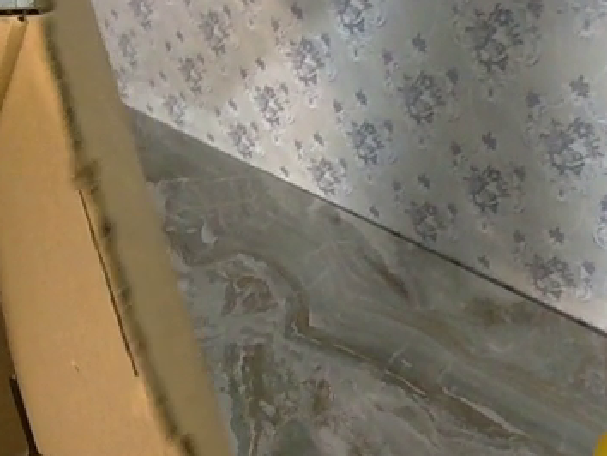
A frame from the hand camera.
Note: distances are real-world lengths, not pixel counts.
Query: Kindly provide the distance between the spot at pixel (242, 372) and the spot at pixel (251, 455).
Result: 7.3cm
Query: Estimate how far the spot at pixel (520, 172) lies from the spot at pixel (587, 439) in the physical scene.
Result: 19.1cm
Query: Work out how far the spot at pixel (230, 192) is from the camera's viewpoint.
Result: 71.4cm
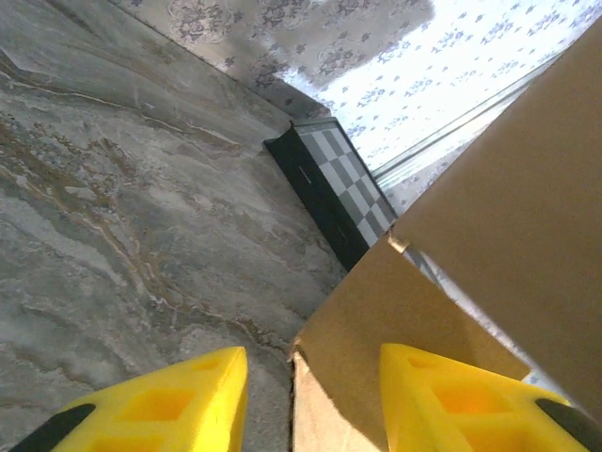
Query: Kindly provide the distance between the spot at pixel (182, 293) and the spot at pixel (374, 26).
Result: 39.7cm
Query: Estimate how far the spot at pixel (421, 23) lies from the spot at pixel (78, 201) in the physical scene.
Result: 45.8cm
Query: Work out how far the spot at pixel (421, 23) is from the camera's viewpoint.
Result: 47.2cm
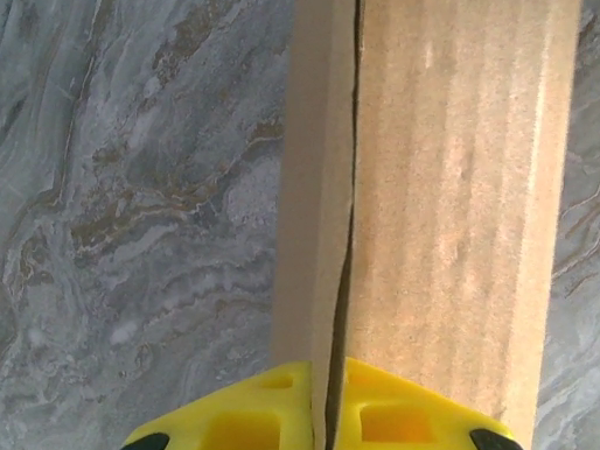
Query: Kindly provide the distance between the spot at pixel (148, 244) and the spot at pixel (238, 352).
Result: 10.5cm
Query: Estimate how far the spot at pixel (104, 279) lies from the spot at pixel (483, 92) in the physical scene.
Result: 30.6cm
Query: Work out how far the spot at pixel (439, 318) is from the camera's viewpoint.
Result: 20.6cm
